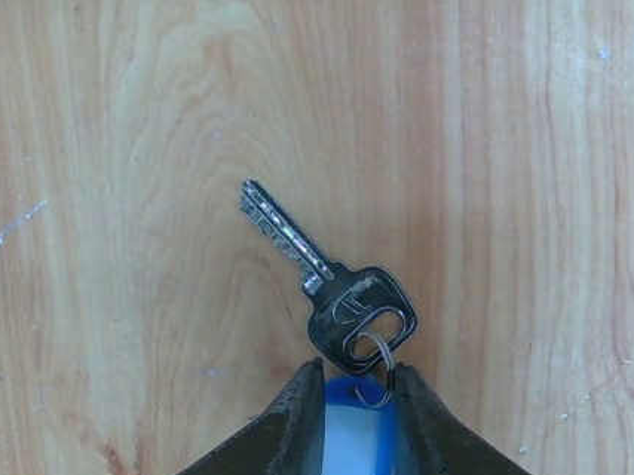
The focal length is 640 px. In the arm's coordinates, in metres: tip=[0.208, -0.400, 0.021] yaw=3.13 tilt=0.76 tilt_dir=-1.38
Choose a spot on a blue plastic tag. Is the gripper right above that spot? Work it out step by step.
Blue plastic tag: pixel (360, 428)
Where the gripper would land: (359, 375)
Offset right in the image: about 0.002 m
Offset up in the image: about -0.010 m
Image right, in the arm's axes = (cos(yaw), sin(yaw)) = (cos(3.13), sin(3.13)) = (-1.000, 0.012)
Image up, in the arm's axes = (-sin(yaw), cos(yaw)) = (-0.012, -1.000)
Move = offset right * image right + offset up * image up = 0.002 * (-1.000, 0.012) + (-0.010) * (-0.012, -1.000) = (-0.002, 0.010) m
Target = tip + move = (0.208, -0.400) + (-0.002, 0.010) = (0.206, -0.390) m
Distance to move = sqrt((-0.002)^2 + 0.010^2) = 0.010 m
Lined up (within 0.02 m)? 0.010 < 0.02, so yes
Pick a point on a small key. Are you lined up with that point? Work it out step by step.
Small key: pixel (355, 296)
Where the gripper would land: (359, 375)
Offset right in the image: about -0.001 m
Offset up in the image: about 0.019 m
Image right, in the arm's axes = (cos(yaw), sin(yaw)) = (cos(3.13), sin(3.13)) = (-1.000, 0.012)
Image up, in the arm's axes = (-sin(yaw), cos(yaw)) = (-0.012, -1.000)
Move = offset right * image right + offset up * image up = -0.001 * (-1.000, 0.012) + 0.019 * (-0.012, -1.000) = (0.001, -0.019) m
Target = tip + move = (0.208, -0.400) + (0.001, -0.019) = (0.209, -0.419) m
Distance to move = sqrt(0.001^2 + (-0.019)^2) = 0.019 m
Lined up (within 0.02 m)? 0.019 < 0.02, so yes
